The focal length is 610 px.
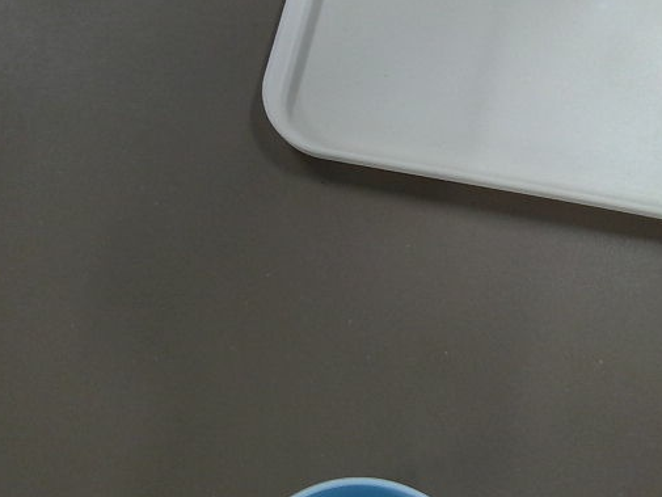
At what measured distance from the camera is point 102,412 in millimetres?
259

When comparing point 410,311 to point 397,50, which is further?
point 397,50

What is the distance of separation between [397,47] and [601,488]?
21.9cm

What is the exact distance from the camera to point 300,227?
278 mm

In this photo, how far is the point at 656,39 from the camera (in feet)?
0.96

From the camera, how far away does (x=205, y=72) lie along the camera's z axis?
0.30m

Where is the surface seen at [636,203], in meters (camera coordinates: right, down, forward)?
(0.135, -0.020, 0.265)

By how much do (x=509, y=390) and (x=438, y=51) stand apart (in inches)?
6.48

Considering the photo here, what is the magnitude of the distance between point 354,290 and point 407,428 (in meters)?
0.06

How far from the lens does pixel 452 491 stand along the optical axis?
9.50 inches

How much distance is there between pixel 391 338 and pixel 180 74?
0.548 feet

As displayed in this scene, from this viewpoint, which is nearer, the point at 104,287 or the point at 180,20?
the point at 104,287

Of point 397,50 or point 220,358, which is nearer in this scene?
point 220,358

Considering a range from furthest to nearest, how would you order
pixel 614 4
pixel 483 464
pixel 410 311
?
pixel 614 4
pixel 410 311
pixel 483 464

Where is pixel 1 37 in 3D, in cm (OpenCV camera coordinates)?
(-16.9, -10.8, 31.8)

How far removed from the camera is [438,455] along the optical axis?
246 millimetres

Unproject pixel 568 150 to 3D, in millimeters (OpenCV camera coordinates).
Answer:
(110, -45, 280)

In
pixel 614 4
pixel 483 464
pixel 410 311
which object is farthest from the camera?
pixel 614 4

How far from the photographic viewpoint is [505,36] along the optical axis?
0.30m

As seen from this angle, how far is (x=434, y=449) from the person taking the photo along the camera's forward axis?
0.809ft

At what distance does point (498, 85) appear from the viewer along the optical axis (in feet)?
0.96

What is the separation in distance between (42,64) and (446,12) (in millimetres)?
205

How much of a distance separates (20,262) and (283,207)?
0.12 metres
